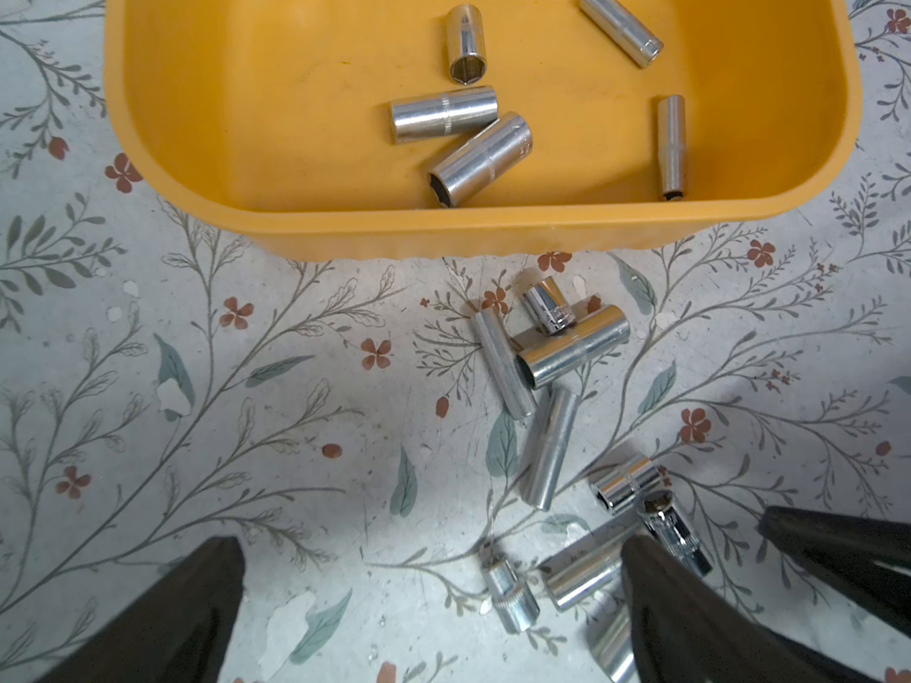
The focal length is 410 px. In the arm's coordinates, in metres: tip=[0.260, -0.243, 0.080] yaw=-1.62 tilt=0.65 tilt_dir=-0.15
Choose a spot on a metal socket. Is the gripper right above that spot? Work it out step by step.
Metal socket: pixel (598, 333)
Spot straight below the gripper: (429, 489)
Error right in the image: about 0.072 m
Error up in the image: about 0.062 m
Image right, in the arm's axes = (cos(yaw), sin(yaw)) = (cos(-1.62), sin(-1.62)) = (-0.049, -0.999)
Image up, in the arm's axes = (-sin(yaw), cos(yaw)) = (0.999, -0.049)
Move = error right * image right + error up * image up = 0.072 * (-0.049, -0.999) + 0.062 * (0.999, -0.049) = (0.058, -0.075) m
New position = tip + move = (0.260, -0.243) + (0.058, -0.075) = (0.318, -0.318) m
Distance to move = sqrt(0.058^2 + (-0.075)^2) = 0.095 m
Lined up (within 0.02 m)? 0.095 >= 0.02, so no
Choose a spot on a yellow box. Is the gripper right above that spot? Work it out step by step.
Yellow box: pixel (260, 66)
Spot straight below the gripper: (429, 489)
Error right in the image: about -0.080 m
Error up in the image: about 0.180 m
Image right, in the arm's axes = (cos(yaw), sin(yaw)) = (cos(-1.62), sin(-1.62)) = (-0.049, -0.999)
Image up, in the arm's axes = (-sin(yaw), cos(yaw)) = (0.999, -0.049)
Move = error right * image right + error up * image up = -0.080 * (-0.049, -0.999) + 0.180 * (0.999, -0.049) = (0.184, 0.071) m
New position = tip + move = (0.260, -0.243) + (0.184, 0.071) = (0.444, -0.172) m
Distance to move = sqrt(0.184^2 + 0.071^2) = 0.197 m
Lined up (within 0.02 m)? 0.197 >= 0.02, so no
